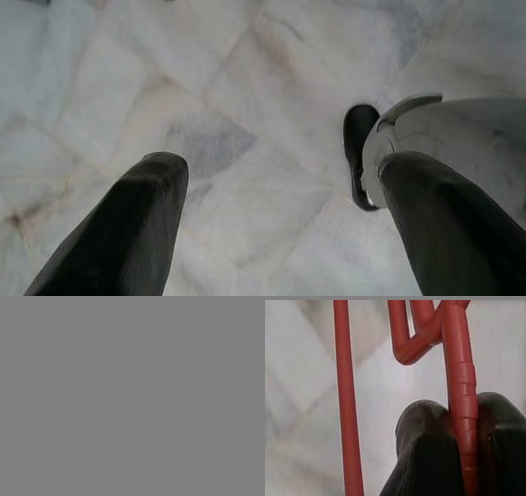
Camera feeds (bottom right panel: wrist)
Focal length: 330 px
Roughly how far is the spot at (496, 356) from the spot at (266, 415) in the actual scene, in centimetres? 48.8 centimetres
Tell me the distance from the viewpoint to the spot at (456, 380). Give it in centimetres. 8.3 centimetres
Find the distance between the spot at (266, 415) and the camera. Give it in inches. 25.6 inches
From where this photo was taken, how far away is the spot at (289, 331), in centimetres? 68.8 centimetres
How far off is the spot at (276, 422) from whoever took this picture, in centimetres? 64.8 centimetres
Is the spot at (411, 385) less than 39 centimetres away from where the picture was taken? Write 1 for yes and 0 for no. 0
